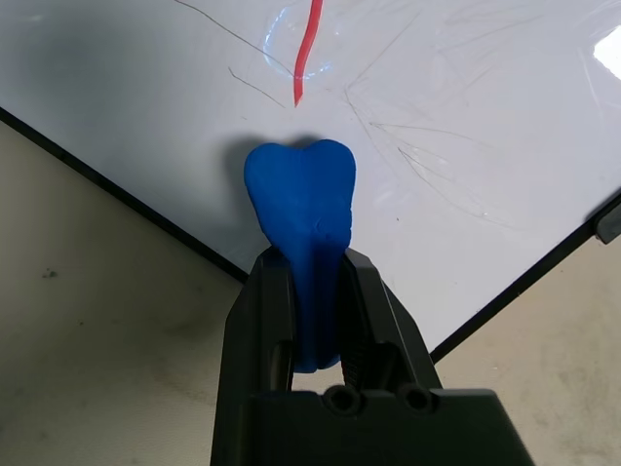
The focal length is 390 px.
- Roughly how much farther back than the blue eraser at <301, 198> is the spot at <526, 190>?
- 0.9 in
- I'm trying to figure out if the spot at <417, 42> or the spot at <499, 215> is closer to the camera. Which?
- the spot at <417, 42>
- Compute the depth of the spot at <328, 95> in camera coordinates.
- 4.9 in
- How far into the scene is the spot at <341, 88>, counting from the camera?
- 4.9 in
